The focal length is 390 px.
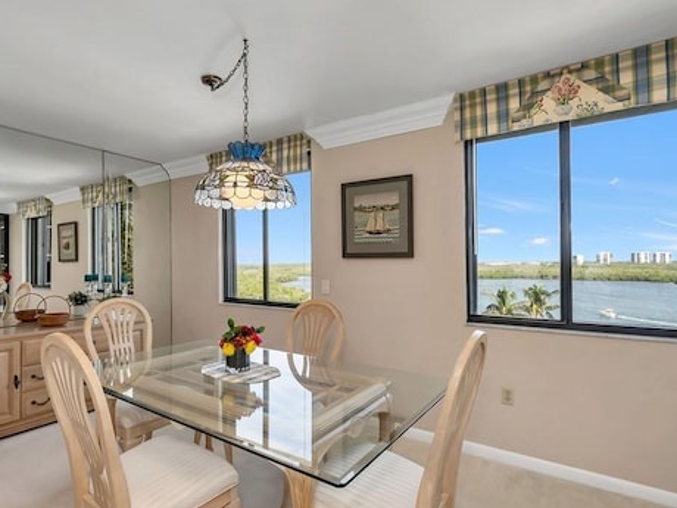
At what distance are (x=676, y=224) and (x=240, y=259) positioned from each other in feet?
11.0

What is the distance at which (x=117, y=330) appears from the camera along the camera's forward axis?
250 centimetres

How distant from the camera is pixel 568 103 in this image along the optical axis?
94.3 inches

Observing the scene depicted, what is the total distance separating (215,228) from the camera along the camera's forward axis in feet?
13.3

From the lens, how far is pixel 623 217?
2.38m

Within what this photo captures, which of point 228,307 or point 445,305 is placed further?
point 228,307

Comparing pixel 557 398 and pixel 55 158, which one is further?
pixel 55 158

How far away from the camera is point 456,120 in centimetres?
275

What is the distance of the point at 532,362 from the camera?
2.52m

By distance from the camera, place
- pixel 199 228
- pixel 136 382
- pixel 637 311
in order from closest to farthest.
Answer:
pixel 136 382, pixel 637 311, pixel 199 228

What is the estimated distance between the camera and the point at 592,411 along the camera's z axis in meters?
2.34

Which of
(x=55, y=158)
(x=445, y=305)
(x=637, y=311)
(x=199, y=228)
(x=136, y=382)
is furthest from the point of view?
(x=199, y=228)

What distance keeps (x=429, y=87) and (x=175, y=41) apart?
155 cm

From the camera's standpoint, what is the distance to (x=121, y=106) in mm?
2733

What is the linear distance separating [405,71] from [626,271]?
5.66 ft

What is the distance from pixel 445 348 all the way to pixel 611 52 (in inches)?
77.6

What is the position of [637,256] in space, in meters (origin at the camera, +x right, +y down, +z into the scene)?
(1.69, 0.02, 2.34)

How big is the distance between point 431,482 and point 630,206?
2.05 m

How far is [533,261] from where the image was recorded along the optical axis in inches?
104

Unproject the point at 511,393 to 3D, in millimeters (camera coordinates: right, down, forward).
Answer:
(1101, 902, 2576)

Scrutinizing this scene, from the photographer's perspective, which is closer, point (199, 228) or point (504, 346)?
point (504, 346)

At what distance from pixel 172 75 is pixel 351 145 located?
4.71 ft

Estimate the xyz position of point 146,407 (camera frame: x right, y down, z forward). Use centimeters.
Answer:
(-81, 64, 158)
